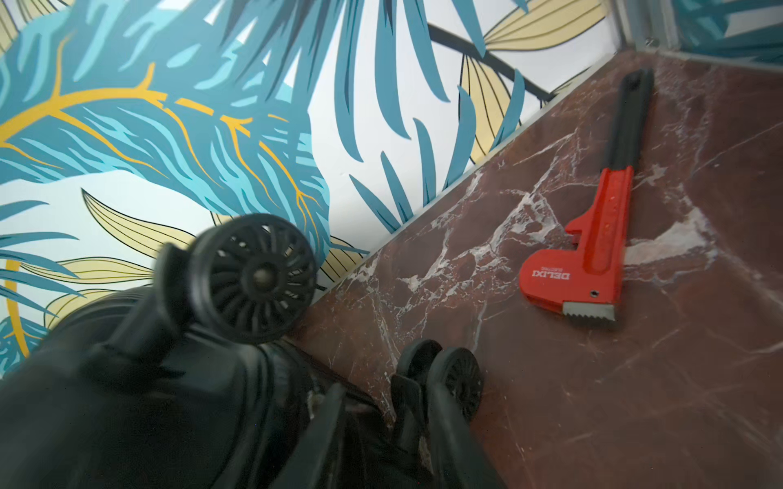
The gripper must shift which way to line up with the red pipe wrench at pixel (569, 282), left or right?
right
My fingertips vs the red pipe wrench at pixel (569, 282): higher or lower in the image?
lower
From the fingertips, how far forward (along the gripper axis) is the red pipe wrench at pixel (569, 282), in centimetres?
9.1 centimetres
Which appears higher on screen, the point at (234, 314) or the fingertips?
the point at (234, 314)
